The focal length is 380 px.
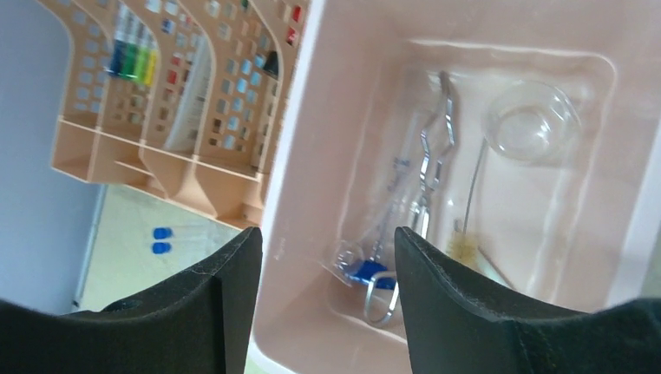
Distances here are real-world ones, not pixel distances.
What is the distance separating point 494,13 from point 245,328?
10.01 inches

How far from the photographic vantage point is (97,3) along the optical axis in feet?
1.340

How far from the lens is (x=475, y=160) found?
33.9 centimetres

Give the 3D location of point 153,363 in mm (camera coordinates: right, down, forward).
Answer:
(-28, 28, 59)

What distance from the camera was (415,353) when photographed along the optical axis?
11.1cm

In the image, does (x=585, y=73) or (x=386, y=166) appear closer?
(x=585, y=73)

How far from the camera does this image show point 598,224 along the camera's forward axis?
0.739 feet

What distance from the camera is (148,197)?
1.717 feet

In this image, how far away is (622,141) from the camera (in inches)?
8.76

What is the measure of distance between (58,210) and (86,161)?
140 mm

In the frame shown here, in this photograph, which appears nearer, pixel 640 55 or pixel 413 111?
pixel 640 55

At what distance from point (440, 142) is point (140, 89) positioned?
37.3 centimetres

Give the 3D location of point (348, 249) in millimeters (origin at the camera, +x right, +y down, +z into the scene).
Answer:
(17, 59, 356)

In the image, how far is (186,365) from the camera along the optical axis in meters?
0.071

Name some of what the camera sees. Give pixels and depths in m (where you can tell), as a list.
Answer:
- clear blue-capped tube [364,272]
- metal forceps [429,167]: 0.354 m
- clear round dish [533,120]

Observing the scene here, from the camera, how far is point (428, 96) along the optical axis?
0.357m

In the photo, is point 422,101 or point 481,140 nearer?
point 481,140

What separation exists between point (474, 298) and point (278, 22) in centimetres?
28.6
